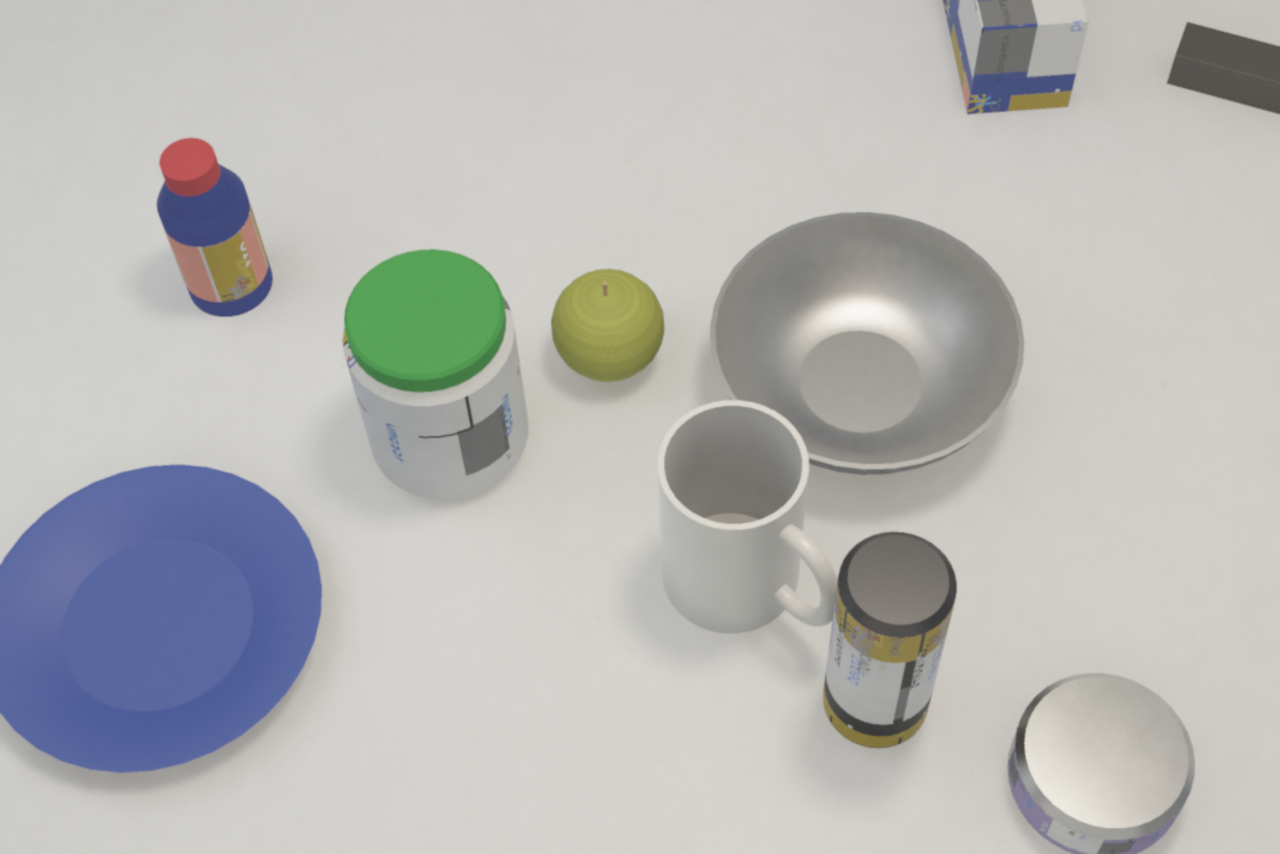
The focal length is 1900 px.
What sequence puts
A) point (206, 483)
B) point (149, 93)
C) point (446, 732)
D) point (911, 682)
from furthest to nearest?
point (149, 93) → point (206, 483) → point (446, 732) → point (911, 682)

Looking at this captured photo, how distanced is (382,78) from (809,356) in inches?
13.31

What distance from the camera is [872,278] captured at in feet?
3.535

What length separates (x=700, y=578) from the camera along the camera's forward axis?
3.071 ft

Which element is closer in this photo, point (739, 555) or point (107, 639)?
point (739, 555)

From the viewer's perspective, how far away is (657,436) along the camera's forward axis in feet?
3.428

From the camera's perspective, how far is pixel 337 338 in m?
1.086

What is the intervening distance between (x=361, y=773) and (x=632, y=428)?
0.793ft

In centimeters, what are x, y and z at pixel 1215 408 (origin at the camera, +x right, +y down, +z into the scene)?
(31.7, -1.0, 104.5)

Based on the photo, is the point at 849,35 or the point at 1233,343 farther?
the point at 849,35

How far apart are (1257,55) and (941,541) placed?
0.384 metres

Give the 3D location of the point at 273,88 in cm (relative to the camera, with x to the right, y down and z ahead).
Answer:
(-23.0, -21.2, 119.0)

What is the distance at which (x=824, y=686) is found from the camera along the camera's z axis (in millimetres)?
940

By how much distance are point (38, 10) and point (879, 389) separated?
607 millimetres

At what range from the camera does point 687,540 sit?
2.989ft

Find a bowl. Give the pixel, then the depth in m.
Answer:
[869,339], 1.071 m

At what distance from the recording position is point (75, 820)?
936 millimetres

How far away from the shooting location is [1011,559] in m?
0.998
